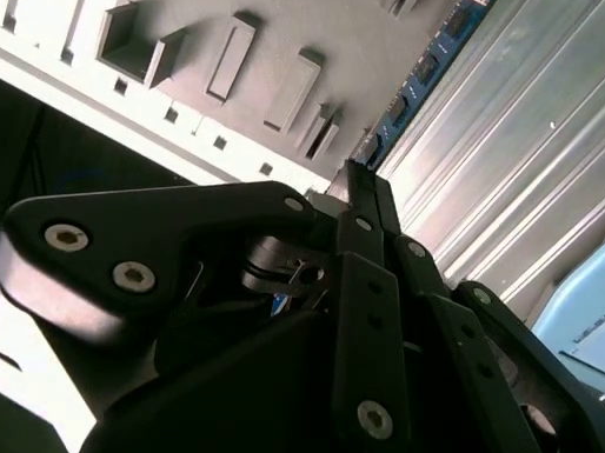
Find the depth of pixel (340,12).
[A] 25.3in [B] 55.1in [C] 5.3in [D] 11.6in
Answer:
D
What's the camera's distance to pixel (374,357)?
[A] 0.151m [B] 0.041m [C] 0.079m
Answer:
C
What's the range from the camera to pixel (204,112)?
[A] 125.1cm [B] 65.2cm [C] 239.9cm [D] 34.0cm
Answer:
D
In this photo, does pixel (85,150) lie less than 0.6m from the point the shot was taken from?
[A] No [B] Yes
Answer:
A
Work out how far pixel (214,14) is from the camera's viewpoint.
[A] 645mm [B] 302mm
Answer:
B
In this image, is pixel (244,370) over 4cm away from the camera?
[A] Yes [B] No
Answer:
A
